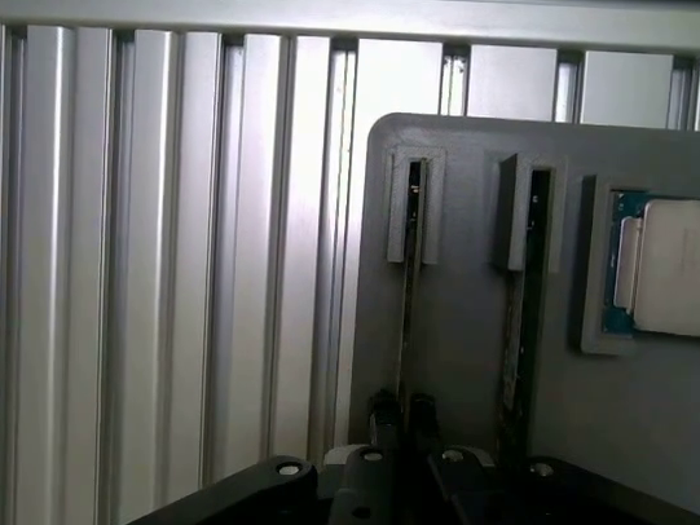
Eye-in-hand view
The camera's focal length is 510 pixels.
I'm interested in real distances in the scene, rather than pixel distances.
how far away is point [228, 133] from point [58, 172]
6 cm.
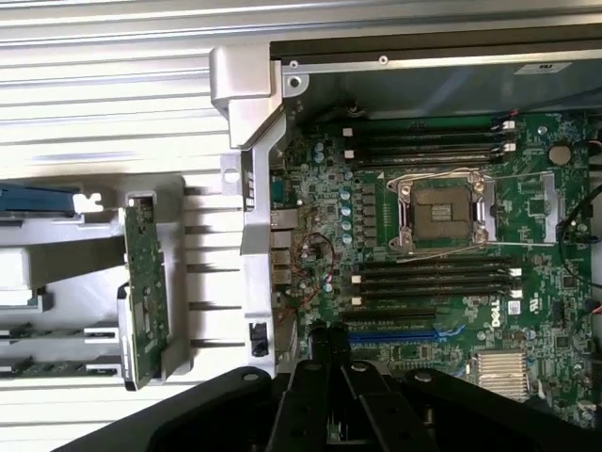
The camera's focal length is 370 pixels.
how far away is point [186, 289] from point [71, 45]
28 cm.
